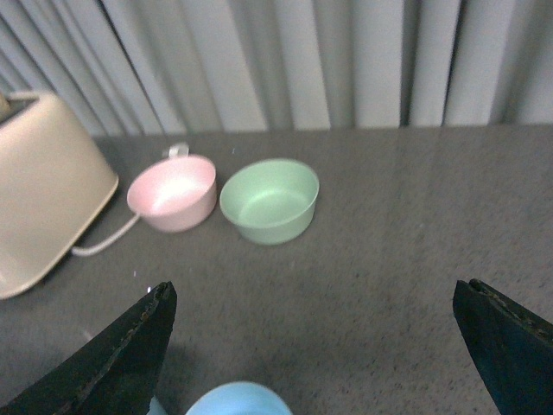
pixel of the blue cup = <238, 400>
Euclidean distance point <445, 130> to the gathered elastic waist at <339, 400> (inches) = Not in this picture.
